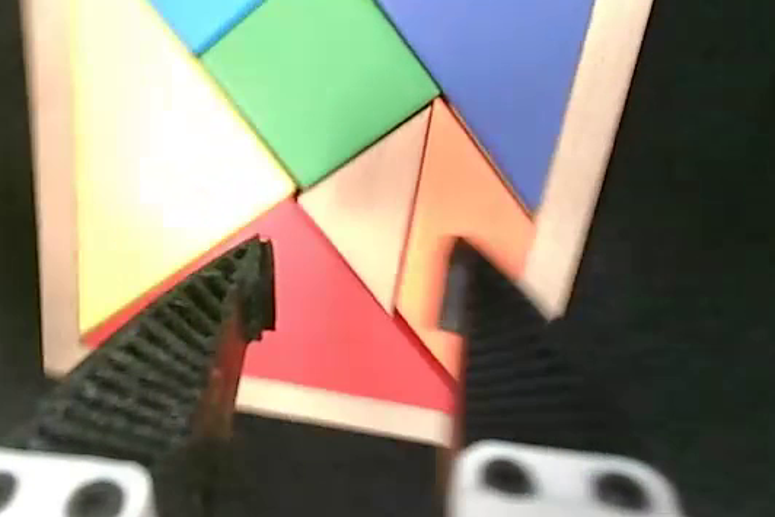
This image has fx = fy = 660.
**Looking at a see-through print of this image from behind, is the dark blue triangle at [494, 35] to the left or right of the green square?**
left

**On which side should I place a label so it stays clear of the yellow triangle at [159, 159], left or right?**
right

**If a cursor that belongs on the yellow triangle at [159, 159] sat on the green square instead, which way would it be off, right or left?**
right

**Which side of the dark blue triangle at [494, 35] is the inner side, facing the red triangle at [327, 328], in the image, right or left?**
left

